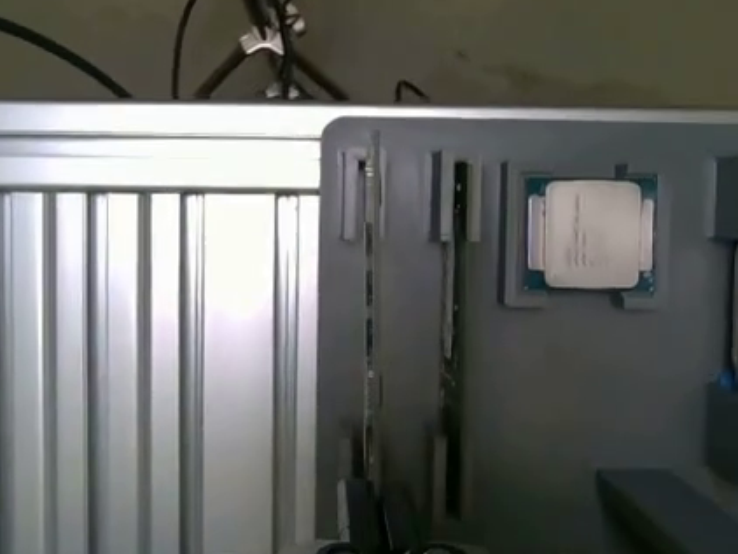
The grey holder @ x=550, y=409 to the processor chip @ x=598, y=238, how far?
(1) 45 millimetres (2) 28 millimetres (3) 74 millimetres
Answer: 3
Quick one: depth of the grey holder @ x=550, y=409?
(1) 597 millimetres (2) 293 millimetres (3) 70 millimetres (4) 143 millimetres
Answer: 2
Checking: how far is the processor chip @ x=598, y=238 from my camera right now?
(1) 275 millimetres (2) 173 millimetres
Answer: 1
